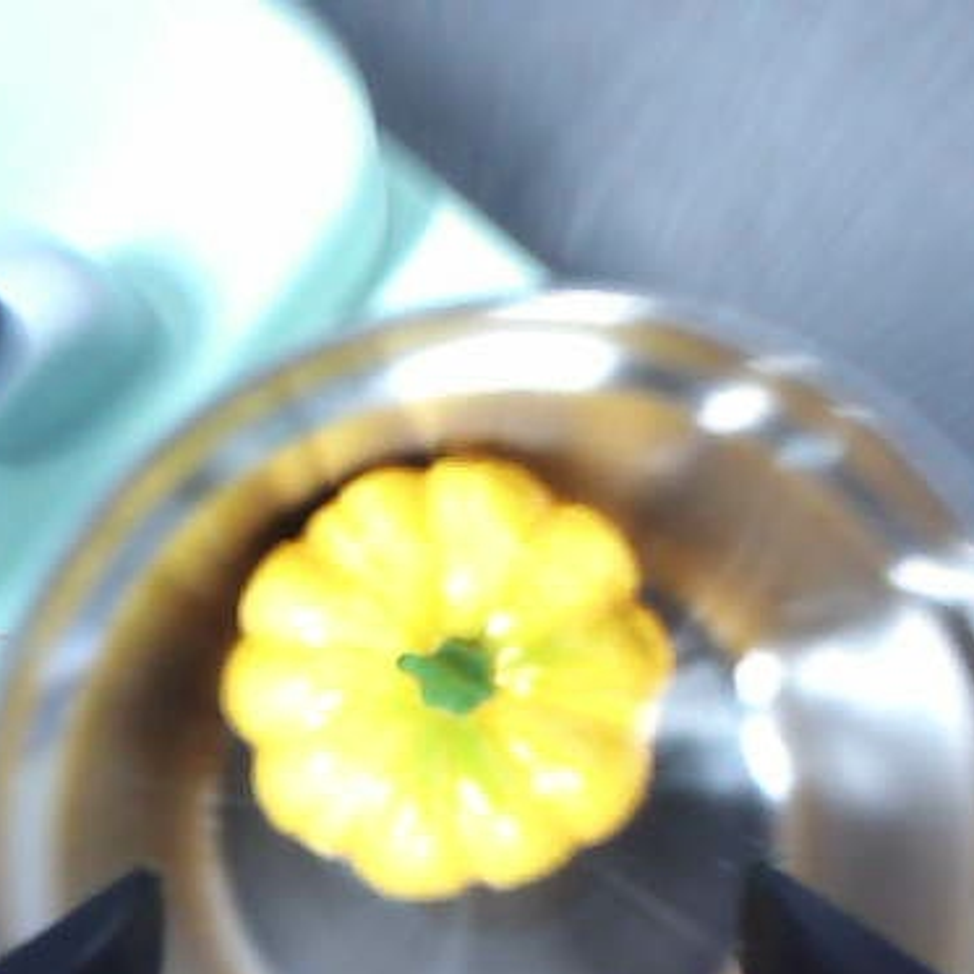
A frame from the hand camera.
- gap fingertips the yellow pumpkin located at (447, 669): 2.7 inches
